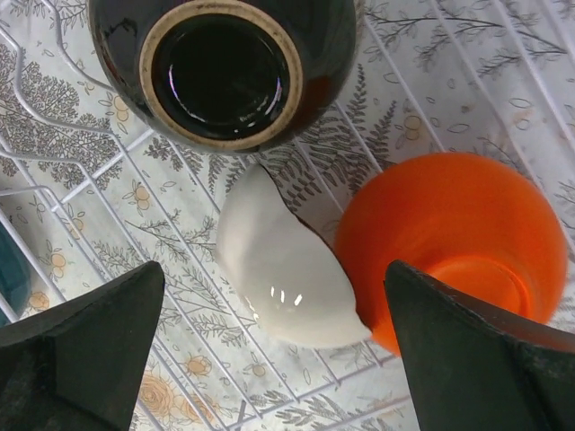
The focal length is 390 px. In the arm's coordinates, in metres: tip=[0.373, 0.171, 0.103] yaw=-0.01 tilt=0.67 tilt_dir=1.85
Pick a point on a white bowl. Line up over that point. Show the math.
White bowl: pixel (287, 269)
Going straight down, the gripper lands at: (282, 255)
Offset right in the picture ≈ 0.003 m
Offset up in the picture ≈ -0.006 m
Picture right, in the arm's axes = (cos(yaw), sin(yaw)) = (cos(-0.01), sin(-0.01)) = (1.000, -0.010)
Picture up, in the arm's axes = (-sin(yaw), cos(yaw)) = (0.010, 1.000)
Move = offset right × picture right + offset up × picture up = 0.003 × (1.000, -0.010) + (-0.006) × (0.010, 1.000) = (0.003, -0.006) m
Goal = tip + move = (0.373, 0.171) + (0.003, -0.006) = (0.376, 0.165) m
Length of the move = √(0.003² + (-0.006)²) = 0.007 m
Already lined up (within 0.02 m)? 0.007 < 0.02, so yes
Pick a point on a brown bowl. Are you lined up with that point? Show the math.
Brown bowl: pixel (224, 63)
Going straight down, the gripper lands at: (282, 255)
Offset right in the picture ≈ -0.012 m
Offset up in the picture ≈ 0.072 m
Picture right, in the arm's axes = (cos(yaw), sin(yaw)) = (cos(-0.01), sin(-0.01)) = (1.000, -0.010)
Picture up, in the arm's axes = (-sin(yaw), cos(yaw)) = (0.010, 1.000)
Move = offset right × picture right + offset up × picture up = -0.012 × (1.000, -0.010) + 0.072 × (0.010, 1.000) = (-0.011, 0.072) m
Goal = tip + move = (0.373, 0.171) + (-0.011, 0.072) = (0.362, 0.243) m
Length of the move = √((-0.011)² + 0.072²) = 0.073 m
Lined up (within 0.02 m)? 0.073 ≥ 0.02, so no
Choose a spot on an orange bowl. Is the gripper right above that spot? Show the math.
Orange bowl: pixel (453, 242)
Going straight down, the gripper lands at: (282, 255)
Offset right in the picture ≈ 0.068 m
Offset up in the picture ≈ 0.008 m
Picture right, in the arm's axes = (cos(yaw), sin(yaw)) = (cos(-0.01), sin(-0.01)) = (1.000, -0.010)
Picture up, in the arm's axes = (-sin(yaw), cos(yaw)) = (0.010, 1.000)
Move = offset right × picture right + offset up × picture up = 0.068 × (1.000, -0.010) + 0.008 × (0.010, 1.000) = (0.068, 0.007) m
Goal = tip + move = (0.373, 0.171) + (0.068, 0.007) = (0.441, 0.178) m
Length of the move = √(0.068² + 0.007²) = 0.068 m
Lined up (within 0.02 m)? 0.068 ≥ 0.02, so no
